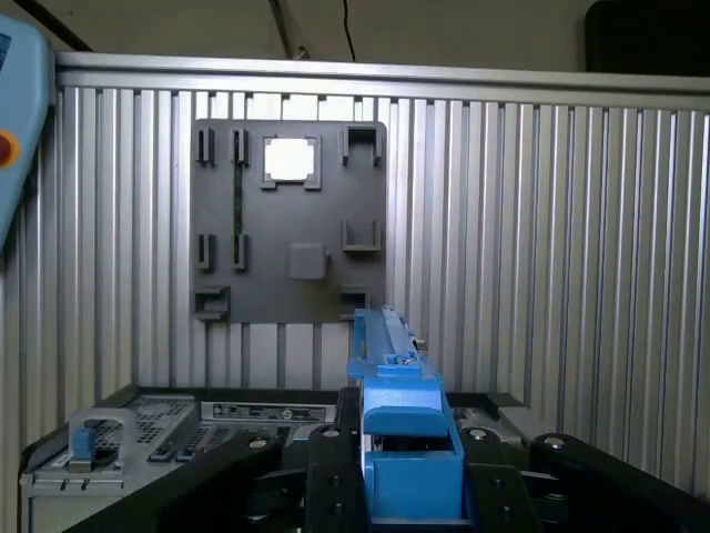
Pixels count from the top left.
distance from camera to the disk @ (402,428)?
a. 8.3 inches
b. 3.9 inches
b
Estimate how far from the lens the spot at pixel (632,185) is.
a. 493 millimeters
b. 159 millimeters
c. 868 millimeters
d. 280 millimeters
a
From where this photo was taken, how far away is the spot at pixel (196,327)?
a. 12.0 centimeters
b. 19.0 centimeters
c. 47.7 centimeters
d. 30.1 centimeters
c
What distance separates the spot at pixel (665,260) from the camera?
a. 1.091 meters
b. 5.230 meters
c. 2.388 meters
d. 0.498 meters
d
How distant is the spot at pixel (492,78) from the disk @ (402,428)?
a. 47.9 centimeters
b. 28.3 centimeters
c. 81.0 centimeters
a
